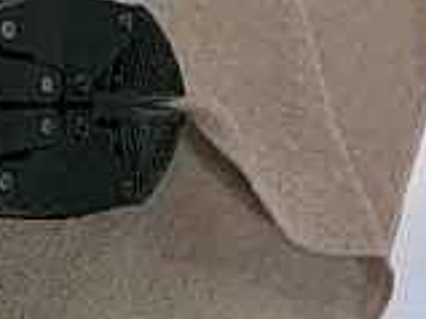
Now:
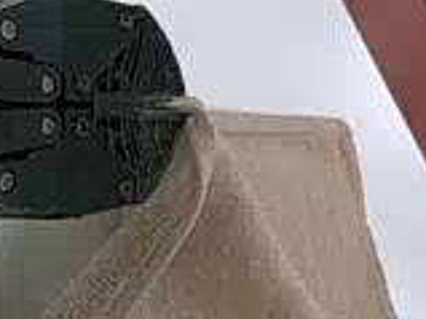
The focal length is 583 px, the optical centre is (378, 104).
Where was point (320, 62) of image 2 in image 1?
out of view
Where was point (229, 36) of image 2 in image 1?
out of view
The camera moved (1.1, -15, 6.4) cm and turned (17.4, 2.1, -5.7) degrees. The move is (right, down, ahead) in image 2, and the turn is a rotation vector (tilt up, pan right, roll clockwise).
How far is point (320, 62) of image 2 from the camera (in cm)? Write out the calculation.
Match in image 1: out of view, so can't triangulate
Estimated depth ≈ 45.8 cm
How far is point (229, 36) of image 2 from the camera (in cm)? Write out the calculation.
Match in image 1: out of view, so can't triangulate
Estimated depth ≈ 37.8 cm
